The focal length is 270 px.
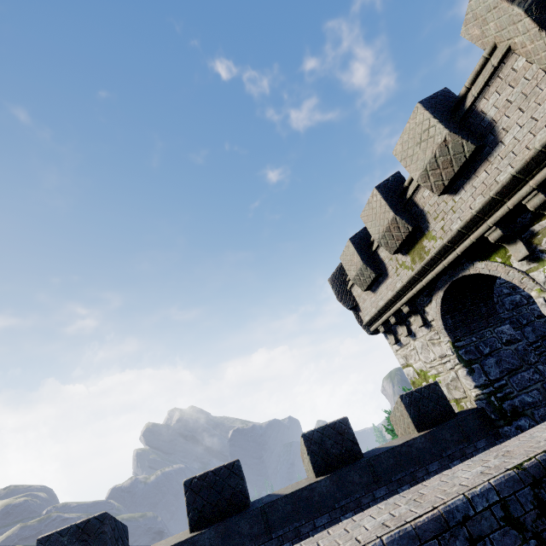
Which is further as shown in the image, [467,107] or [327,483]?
[327,483]

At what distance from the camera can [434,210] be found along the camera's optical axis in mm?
7184

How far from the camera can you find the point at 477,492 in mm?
3180

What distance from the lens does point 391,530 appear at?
2980 mm

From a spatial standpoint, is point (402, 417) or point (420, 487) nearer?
point (420, 487)

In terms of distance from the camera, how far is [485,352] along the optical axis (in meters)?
8.09

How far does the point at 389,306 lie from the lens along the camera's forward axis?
10141 mm

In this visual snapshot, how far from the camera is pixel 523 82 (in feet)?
15.8

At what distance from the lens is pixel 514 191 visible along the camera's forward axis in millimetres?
5418

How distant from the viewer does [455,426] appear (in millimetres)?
7172

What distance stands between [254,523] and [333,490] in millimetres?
1866

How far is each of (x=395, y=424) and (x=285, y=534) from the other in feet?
14.2

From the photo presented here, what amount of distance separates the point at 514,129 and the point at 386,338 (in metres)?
8.40

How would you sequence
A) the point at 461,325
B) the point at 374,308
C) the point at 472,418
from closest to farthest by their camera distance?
the point at 472,418 < the point at 461,325 < the point at 374,308

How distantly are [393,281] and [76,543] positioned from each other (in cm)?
1056

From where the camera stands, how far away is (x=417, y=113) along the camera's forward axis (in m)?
6.41

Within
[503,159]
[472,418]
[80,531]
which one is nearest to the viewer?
[503,159]

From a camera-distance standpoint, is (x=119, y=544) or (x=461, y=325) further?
(x=461, y=325)

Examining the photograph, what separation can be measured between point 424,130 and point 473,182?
1.63m

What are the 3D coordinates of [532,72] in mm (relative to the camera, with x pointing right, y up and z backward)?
(4431, 3412, -4656)

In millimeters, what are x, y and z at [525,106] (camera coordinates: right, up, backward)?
(4487, 2969, -4859)

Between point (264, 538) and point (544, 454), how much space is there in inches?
214

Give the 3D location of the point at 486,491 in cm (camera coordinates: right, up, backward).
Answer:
(249, -255, -319)
